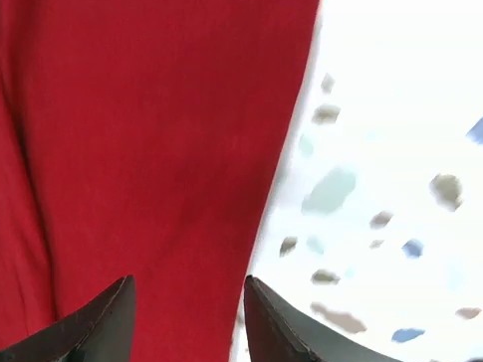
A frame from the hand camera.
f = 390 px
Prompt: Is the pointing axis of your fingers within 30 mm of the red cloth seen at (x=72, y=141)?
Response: No

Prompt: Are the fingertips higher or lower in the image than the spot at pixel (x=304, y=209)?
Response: Lower

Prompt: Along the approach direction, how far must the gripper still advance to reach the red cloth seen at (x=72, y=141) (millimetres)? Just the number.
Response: 80

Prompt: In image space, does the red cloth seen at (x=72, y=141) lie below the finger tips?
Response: No

